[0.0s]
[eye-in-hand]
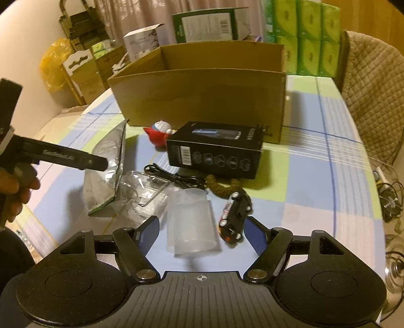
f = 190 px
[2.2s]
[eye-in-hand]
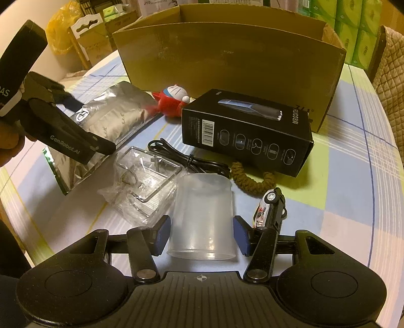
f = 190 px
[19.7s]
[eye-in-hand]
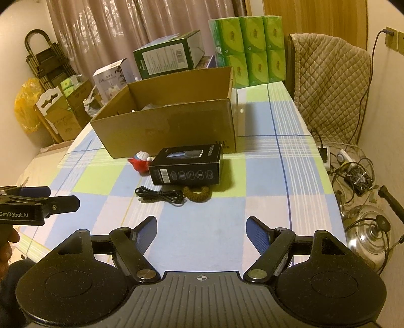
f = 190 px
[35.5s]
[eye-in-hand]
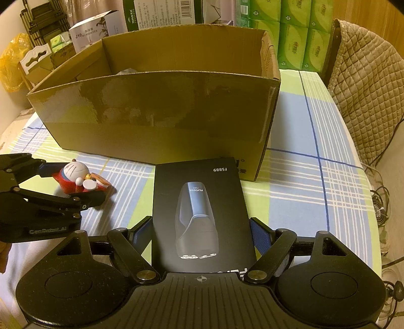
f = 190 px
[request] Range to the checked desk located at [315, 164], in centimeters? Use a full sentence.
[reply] As far as I can tell, the checked desk located at [315, 164] is 22.6 centimeters from the camera.
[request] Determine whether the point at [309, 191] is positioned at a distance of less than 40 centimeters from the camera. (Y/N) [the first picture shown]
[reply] Y
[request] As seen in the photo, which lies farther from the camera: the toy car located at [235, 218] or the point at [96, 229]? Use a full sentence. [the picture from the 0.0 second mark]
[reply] Ranking the toy car located at [235, 218] and the point at [96, 229] by depth, the farther comes out as the point at [96, 229].
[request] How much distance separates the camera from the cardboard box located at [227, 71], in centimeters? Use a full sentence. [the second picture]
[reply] The depth at the cardboard box located at [227, 71] is 21.1 centimeters.
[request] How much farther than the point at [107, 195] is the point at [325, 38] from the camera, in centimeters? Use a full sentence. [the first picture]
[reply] The range offset of the point at [325, 38] beyond the point at [107, 195] is 12.9 centimeters.
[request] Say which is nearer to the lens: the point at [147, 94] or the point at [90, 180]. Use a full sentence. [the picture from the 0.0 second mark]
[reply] Out of the point at [147, 94] and the point at [90, 180], closest to the camera is the point at [90, 180].
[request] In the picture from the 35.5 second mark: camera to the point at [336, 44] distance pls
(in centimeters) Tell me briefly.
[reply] The depth at the point at [336, 44] is 34.2 centimeters.
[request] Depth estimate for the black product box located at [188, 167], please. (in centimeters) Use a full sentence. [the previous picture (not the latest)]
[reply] Along the camera's viewing axis, the black product box located at [188, 167] is 31.7 centimeters out.
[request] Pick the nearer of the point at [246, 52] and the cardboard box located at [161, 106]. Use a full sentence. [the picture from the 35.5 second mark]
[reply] Of the two, the point at [246, 52] and the cardboard box located at [161, 106], the one nearest the camera is the cardboard box located at [161, 106].
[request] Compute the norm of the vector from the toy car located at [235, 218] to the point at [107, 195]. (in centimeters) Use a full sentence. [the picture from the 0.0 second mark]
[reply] The distance from the toy car located at [235, 218] to the point at [107, 195] is 17.2 centimeters.
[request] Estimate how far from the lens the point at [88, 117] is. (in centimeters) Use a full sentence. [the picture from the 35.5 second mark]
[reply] As far as I can tell, the point at [88, 117] is 18.5 centimeters from the camera.
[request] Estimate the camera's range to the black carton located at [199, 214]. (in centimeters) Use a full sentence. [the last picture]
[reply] The depth at the black carton located at [199, 214] is 13.2 centimeters.
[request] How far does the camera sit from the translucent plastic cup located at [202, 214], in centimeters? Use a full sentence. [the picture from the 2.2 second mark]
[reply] As far as I can tell, the translucent plastic cup located at [202, 214] is 12.9 centimeters from the camera.
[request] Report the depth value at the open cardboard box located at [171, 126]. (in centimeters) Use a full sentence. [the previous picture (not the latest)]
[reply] Measured from the camera, the open cardboard box located at [171, 126] is 36.5 centimeters away.
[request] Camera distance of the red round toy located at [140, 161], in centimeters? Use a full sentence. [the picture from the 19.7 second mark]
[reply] The red round toy located at [140, 161] sits 38.3 centimeters from the camera.
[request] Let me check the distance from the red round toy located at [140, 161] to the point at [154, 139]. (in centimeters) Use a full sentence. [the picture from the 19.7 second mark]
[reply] A string stretched from the red round toy located at [140, 161] to the point at [154, 139] would measure 5.7 centimeters.
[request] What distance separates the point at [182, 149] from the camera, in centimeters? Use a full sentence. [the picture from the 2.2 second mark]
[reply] In camera coordinates, the point at [182, 149] has a depth of 22.7 centimeters.
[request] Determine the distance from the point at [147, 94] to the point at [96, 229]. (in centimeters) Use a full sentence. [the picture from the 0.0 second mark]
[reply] The point at [147, 94] and the point at [96, 229] are 24.7 centimeters apart.
